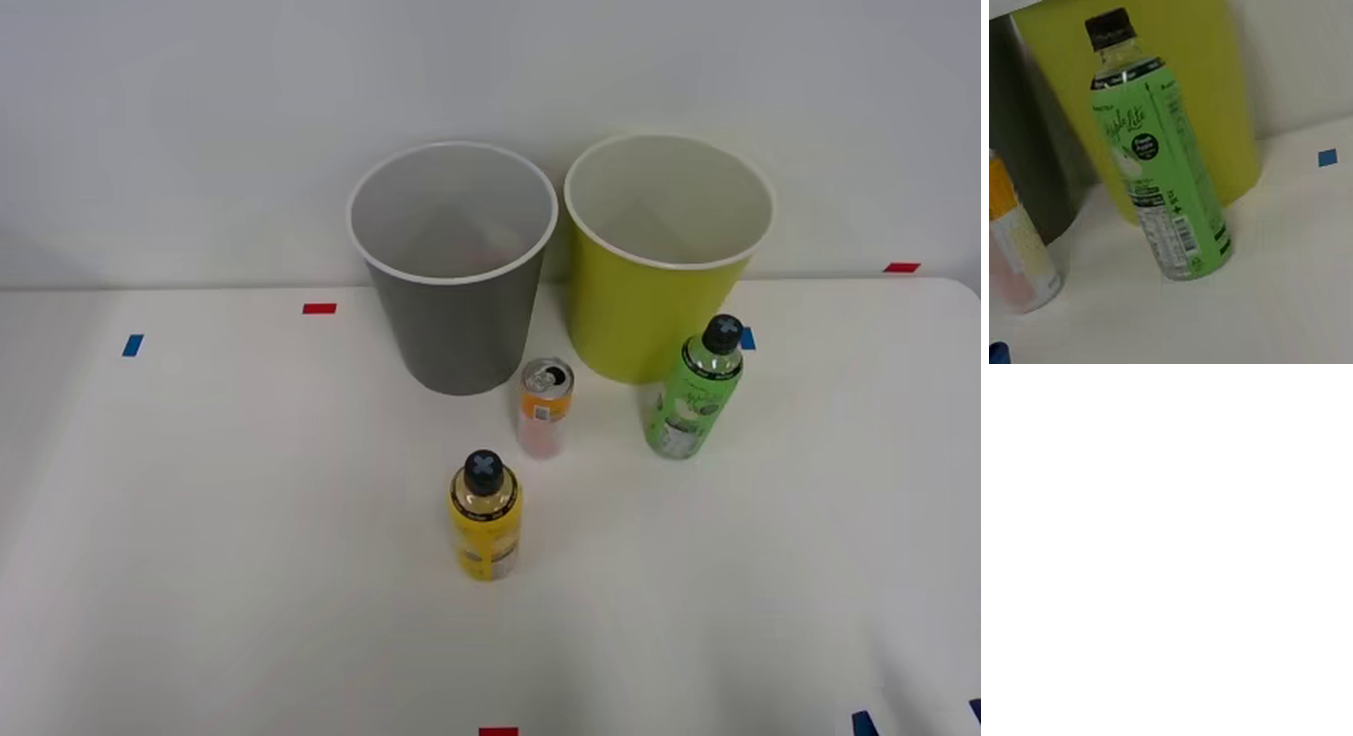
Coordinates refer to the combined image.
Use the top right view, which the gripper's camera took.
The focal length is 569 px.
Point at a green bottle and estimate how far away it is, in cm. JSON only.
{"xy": [1157, 159], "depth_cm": 40.3}
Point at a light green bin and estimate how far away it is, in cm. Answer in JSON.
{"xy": [1196, 22], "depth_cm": 48.0}
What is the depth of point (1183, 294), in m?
0.434
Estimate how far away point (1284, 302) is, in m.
0.386
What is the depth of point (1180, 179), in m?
0.412
